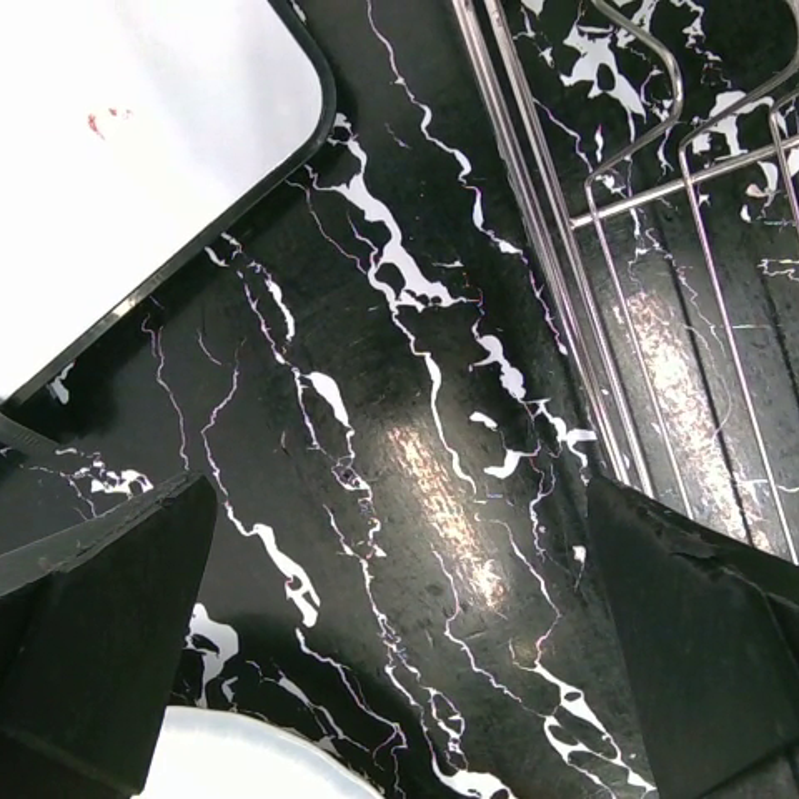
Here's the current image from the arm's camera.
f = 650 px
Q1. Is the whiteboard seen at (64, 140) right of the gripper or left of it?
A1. Left.

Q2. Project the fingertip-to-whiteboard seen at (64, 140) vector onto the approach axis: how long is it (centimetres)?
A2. ~12.7 cm.

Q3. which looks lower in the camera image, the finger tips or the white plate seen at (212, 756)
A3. The white plate seen at (212, 756).

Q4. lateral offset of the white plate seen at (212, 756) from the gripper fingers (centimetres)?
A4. 8.2 cm left.

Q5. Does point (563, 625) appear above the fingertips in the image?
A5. No.

